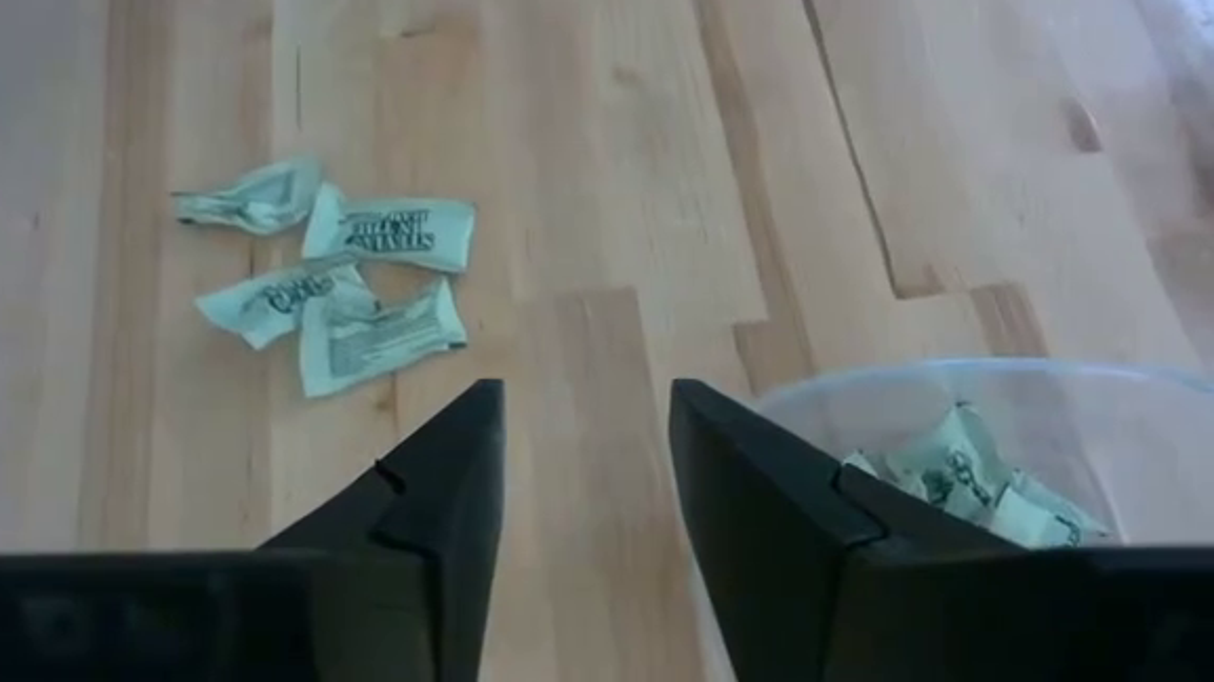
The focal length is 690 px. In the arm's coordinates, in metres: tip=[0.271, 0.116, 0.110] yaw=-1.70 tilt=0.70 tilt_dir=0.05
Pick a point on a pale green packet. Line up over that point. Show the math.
Pale green packet: pixel (360, 346)
Where the gripper would land: (623, 475)
Error right in the picture ~ -0.089 m
Error up in the picture ~ 0.044 m
Picture right, in the arm's axes = (cos(yaw), sin(yaw)) = (cos(-1.70), sin(-1.70)) = (-0.129, -0.992)
Picture up, in the arm's axes = (-sin(yaw), cos(yaw)) = (0.992, -0.129)
Move = error right * picture right + error up * picture up = -0.089 * (-0.129, -0.992) + 0.044 * (0.992, -0.129) = (0.055, 0.083) m
Goal = tip + move = (0.271, 0.116) + (0.055, 0.083) = (0.326, 0.199) m
Length of the move = sqrt(0.055**2 + 0.083**2) = 0.100 m
Already lined up (within 0.02 m)? 0.100 >= 0.02, so no
